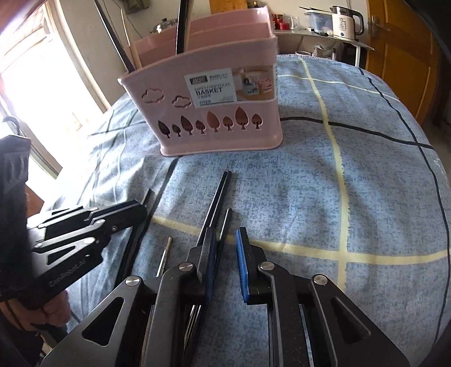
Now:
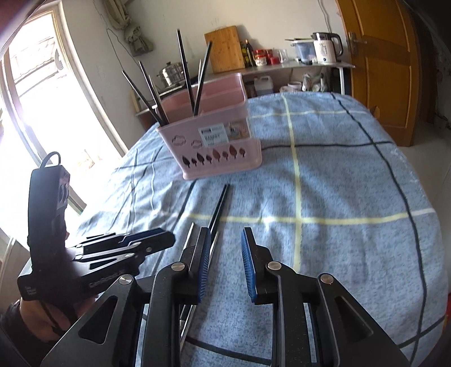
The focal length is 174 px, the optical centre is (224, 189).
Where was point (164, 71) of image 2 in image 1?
[159, 27]
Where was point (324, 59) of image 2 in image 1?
[342, 34]
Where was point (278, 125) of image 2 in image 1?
[301, 91]
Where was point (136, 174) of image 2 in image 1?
[105, 143]
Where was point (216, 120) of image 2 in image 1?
[218, 63]
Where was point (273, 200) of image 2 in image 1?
[306, 213]
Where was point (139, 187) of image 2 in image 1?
[105, 162]
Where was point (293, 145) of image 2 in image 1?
[327, 122]
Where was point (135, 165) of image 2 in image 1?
[107, 131]
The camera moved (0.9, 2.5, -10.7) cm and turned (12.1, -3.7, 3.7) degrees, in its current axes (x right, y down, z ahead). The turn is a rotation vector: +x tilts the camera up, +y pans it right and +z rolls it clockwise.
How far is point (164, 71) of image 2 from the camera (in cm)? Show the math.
Same point in image 1: (159, 27)
Lens distortion: too large to triangulate
Estimated depth ≈ 116.9 cm
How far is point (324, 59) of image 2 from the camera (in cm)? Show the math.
Same point in image 1: (342, 34)
Lens distortion: too large to triangulate
Estimated depth ≈ 73.8 cm
